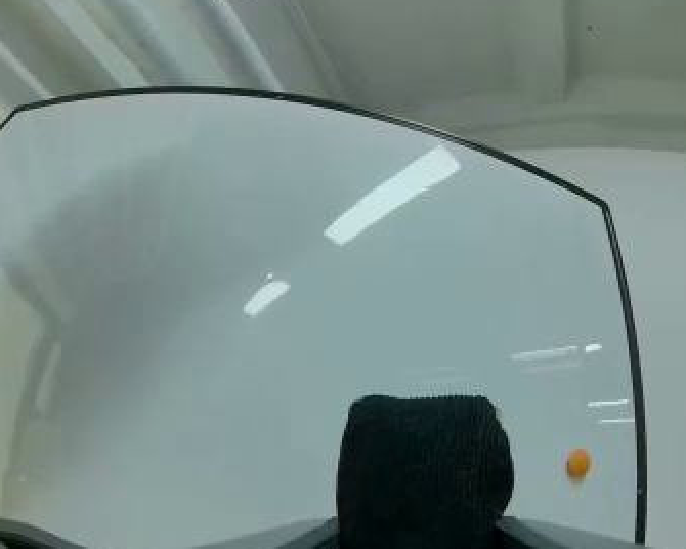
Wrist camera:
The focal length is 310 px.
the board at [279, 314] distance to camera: 0.290m
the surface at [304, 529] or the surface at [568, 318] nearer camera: the surface at [304, 529]
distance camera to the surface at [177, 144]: 0.412m
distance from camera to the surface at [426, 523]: 0.074m
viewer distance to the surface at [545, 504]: 0.196m
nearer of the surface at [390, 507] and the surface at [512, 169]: the surface at [390, 507]
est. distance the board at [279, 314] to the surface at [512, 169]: 0.423m
